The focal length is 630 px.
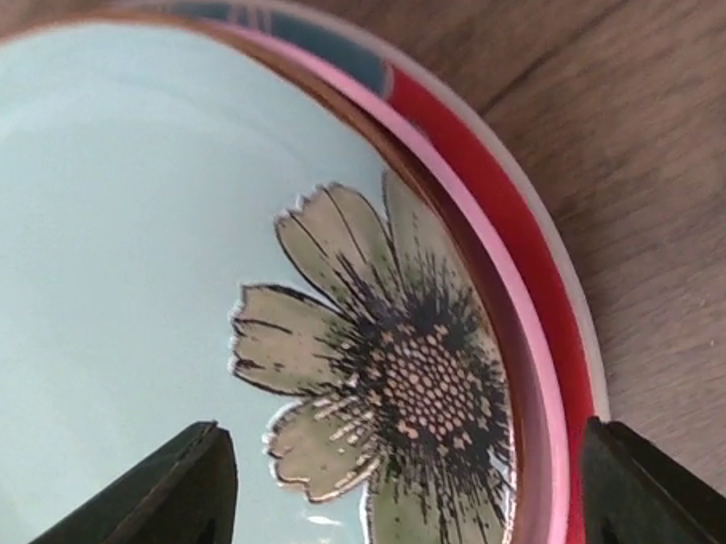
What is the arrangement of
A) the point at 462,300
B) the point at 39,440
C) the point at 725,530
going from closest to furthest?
the point at 725,530, the point at 462,300, the point at 39,440

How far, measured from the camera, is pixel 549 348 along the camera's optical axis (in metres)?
0.130

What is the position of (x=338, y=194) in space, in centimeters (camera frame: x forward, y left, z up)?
(14.0, 0.5, 1.8)

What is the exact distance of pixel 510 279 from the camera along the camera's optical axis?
12.4 cm

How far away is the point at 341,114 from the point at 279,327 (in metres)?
0.059

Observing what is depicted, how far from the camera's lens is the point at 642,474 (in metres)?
0.076

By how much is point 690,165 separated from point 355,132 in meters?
0.079

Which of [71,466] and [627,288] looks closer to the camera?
[627,288]

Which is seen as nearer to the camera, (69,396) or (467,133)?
(467,133)

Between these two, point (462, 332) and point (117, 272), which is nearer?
point (462, 332)

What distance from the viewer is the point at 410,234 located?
0.132m

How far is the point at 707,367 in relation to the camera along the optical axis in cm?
14.8

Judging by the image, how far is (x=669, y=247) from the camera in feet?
0.479

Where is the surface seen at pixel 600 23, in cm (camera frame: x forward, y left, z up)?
(14.1, -5.6, 5.9)

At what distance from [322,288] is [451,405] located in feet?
0.135

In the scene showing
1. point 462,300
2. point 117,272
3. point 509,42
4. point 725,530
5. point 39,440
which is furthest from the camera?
point 39,440

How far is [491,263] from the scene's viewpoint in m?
0.125

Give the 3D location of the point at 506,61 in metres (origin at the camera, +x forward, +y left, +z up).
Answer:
(0.152, -0.036, 0.053)

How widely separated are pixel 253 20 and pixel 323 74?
0.094 feet

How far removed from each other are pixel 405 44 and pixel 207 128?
0.056 meters

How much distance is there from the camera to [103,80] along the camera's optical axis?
149mm

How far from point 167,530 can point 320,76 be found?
92mm

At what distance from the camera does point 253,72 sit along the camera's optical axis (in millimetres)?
133
